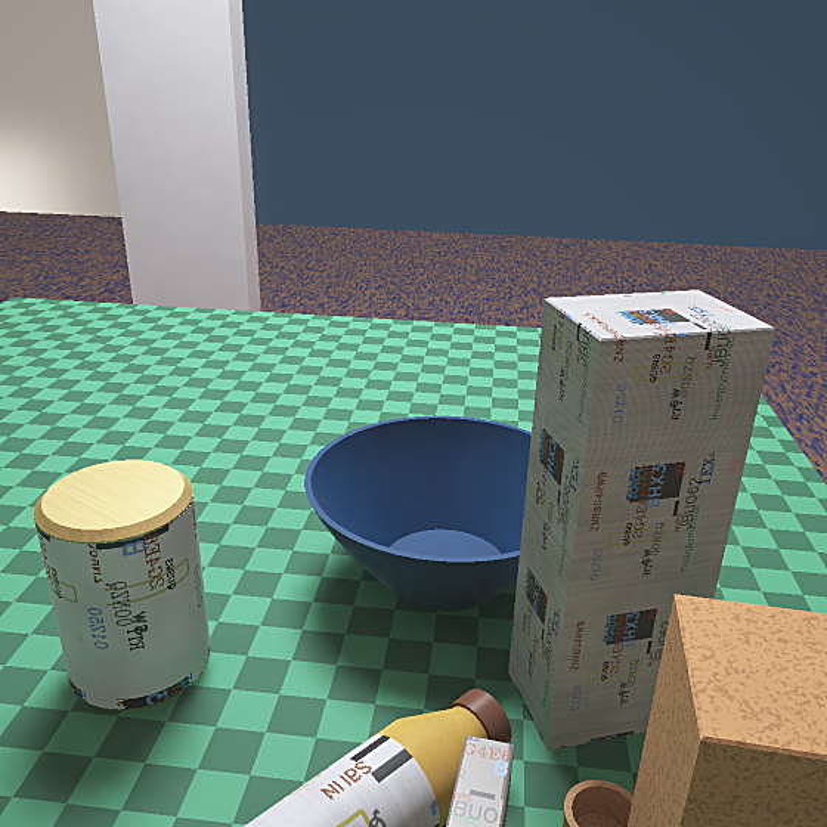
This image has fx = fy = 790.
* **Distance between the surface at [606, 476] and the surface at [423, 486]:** 24.5cm
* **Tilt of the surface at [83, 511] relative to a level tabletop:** 0°
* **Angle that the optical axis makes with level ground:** 25°
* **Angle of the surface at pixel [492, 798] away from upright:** 90°
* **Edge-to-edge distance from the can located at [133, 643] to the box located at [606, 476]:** 16.5cm
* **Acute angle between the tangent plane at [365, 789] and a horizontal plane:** 13°
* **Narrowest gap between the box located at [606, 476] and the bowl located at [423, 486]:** 0.9cm
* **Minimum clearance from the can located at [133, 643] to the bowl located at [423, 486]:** 6.6cm
